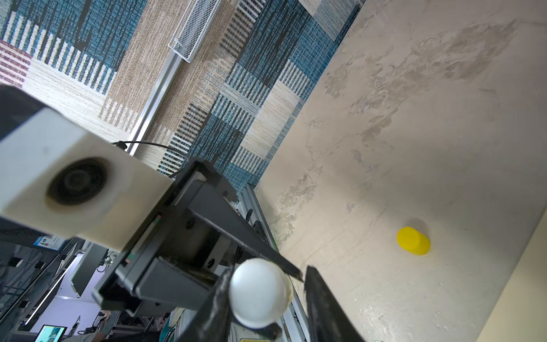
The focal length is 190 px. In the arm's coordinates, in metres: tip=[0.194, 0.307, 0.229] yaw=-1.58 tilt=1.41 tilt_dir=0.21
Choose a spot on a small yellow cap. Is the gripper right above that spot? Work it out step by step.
Small yellow cap: at (413, 241)
Going straight down, the gripper lands at: (268, 278)
Error right in the image ~ 0.018 m
Error up in the image ~ 0.070 m
Image right, in the arm's axes = (cos(yaw), sin(yaw)) = (cos(-1.58), sin(-1.58)) = (-0.009, -1.000)
Image up, in the arm's axes = (-sin(yaw), cos(yaw)) = (1.000, -0.009)
Move = error right * image right + error up * image up = 0.018 * (-0.009, -1.000) + 0.070 * (1.000, -0.009) = (0.070, -0.019) m
Target = tip + move = (0.194, 0.307) + (0.070, -0.019) = (0.264, 0.288) m
Length of the move = sqrt(0.070**2 + (-0.019)**2) = 0.073 m
Lined up (within 0.02 m)? 0.073 >= 0.02, so no
